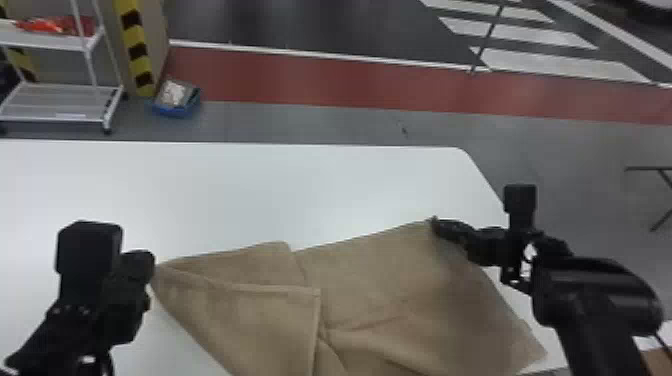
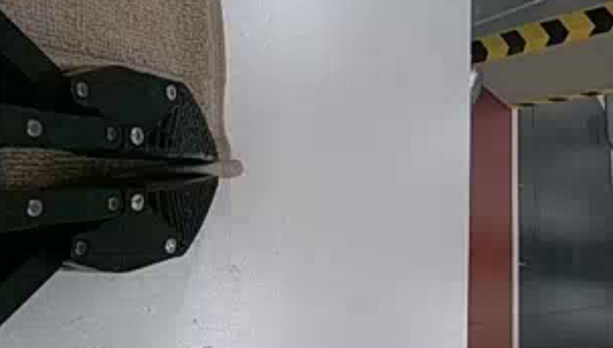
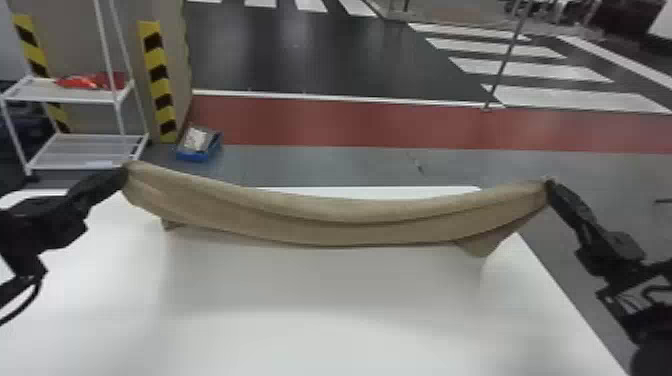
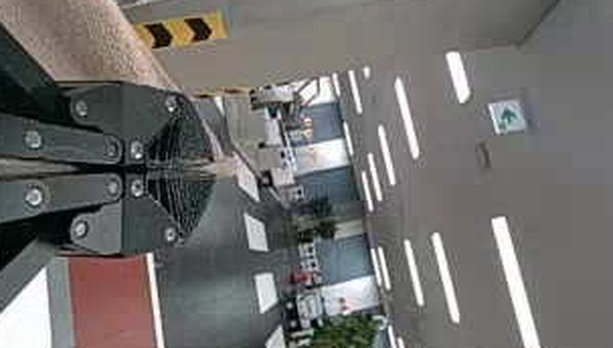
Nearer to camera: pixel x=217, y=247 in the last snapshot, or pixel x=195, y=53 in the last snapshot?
Pixel x=195, y=53 in the last snapshot.

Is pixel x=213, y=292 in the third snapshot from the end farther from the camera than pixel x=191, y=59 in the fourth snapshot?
No.

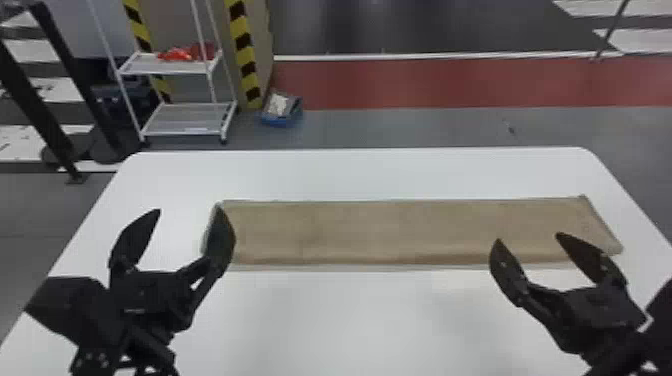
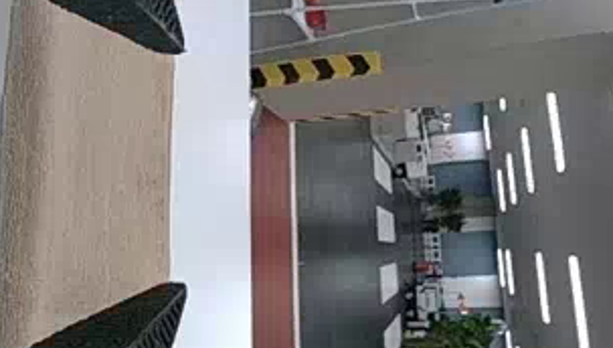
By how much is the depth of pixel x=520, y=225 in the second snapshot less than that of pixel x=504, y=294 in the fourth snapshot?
1319mm.

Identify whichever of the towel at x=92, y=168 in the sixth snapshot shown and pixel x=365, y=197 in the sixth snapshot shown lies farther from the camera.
Pixel x=365, y=197 in the sixth snapshot shown.

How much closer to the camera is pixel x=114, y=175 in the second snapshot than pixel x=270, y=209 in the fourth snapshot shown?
9392mm.

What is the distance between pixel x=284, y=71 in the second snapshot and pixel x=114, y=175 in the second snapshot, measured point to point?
102mm.

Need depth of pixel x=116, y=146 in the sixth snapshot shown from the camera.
387mm.

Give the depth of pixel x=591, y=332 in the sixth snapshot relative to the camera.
4998mm.

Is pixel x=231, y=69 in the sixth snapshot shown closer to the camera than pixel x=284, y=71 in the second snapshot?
No.

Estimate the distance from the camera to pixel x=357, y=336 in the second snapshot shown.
275mm.

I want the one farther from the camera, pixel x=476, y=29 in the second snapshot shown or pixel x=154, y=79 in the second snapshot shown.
Pixel x=476, y=29 in the second snapshot shown.

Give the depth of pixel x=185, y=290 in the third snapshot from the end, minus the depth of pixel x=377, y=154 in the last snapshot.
-3751mm.

